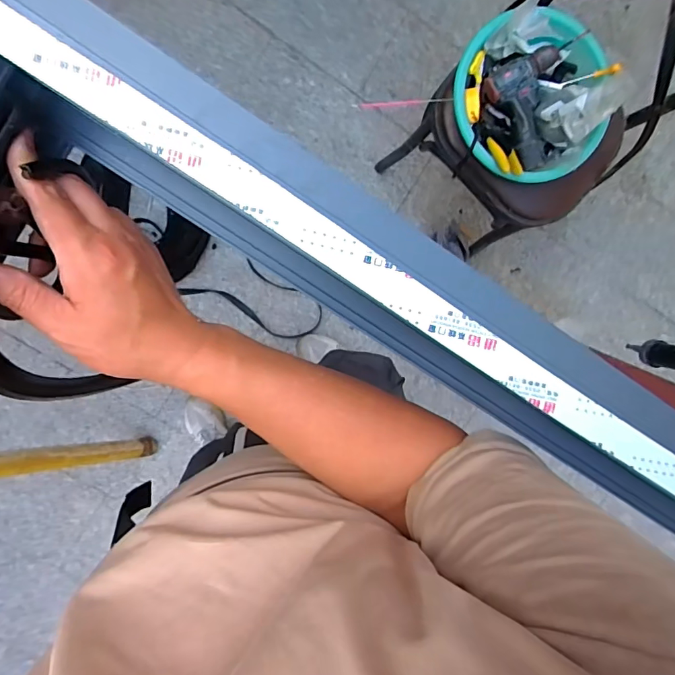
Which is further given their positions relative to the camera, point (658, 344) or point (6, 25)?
point (658, 344)

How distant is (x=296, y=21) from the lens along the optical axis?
140.9 centimetres

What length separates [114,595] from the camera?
31.5 centimetres

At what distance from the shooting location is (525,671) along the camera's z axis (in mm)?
180

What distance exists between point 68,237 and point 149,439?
130.0 cm

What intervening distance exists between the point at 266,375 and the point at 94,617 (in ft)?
0.633

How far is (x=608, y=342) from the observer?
1809 millimetres

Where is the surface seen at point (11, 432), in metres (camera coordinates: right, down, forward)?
(-1.025, 0.298, 1.447)

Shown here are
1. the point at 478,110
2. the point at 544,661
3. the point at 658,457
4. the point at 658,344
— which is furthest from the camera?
the point at 658,344

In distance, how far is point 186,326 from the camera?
0.337m

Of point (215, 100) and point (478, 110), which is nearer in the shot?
point (215, 100)

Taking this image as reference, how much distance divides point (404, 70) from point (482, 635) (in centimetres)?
160.0

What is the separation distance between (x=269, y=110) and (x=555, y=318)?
1198 mm

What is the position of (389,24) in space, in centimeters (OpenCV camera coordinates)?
(16.7, -100.5, 144.6)

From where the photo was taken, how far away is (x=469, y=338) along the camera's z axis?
29.2 centimetres

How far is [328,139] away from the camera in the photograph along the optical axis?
56.28 inches

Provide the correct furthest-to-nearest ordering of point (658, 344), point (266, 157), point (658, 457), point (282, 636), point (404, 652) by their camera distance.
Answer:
point (658, 344), point (658, 457), point (266, 157), point (282, 636), point (404, 652)

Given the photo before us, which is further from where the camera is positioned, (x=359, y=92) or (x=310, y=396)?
(x=359, y=92)

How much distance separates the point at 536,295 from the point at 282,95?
111.6 centimetres

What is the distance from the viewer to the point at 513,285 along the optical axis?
1623 mm

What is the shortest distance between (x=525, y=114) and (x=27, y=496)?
5.956ft

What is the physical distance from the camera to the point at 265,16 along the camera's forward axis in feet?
4.618

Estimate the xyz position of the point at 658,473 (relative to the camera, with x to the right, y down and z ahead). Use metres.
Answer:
(0.225, 0.095, 0.317)
